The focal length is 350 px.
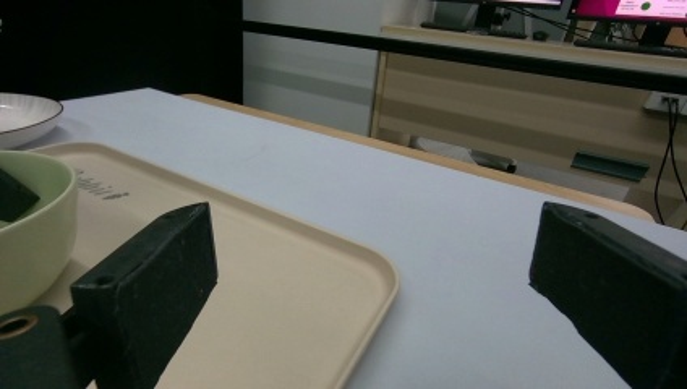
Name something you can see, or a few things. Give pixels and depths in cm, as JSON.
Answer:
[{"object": "plate", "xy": [25, 114], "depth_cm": 43.3}, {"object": "bowl", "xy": [31, 226], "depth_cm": 15.6}]

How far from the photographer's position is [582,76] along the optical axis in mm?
870

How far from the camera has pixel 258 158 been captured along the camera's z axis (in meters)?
0.407

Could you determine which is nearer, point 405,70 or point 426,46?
point 426,46

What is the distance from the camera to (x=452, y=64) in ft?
4.149

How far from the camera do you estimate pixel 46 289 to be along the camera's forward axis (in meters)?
0.184

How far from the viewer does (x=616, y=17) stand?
125.7cm

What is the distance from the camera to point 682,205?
108.1 cm

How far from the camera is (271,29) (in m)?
1.272

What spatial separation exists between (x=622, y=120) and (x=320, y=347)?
1286 millimetres

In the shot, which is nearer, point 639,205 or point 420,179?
point 420,179

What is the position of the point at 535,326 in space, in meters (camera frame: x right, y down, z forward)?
(0.115, 0.079, 0.210)

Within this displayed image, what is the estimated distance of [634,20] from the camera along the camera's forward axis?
1.246 m

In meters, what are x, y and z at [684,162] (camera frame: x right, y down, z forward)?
(1.015, -0.093, 1.041)

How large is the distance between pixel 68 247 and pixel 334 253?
0.515 feet

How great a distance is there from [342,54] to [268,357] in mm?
1409

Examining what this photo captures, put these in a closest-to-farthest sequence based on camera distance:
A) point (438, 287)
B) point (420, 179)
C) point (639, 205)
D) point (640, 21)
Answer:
point (438, 287)
point (420, 179)
point (639, 205)
point (640, 21)

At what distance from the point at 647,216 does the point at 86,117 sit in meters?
0.721
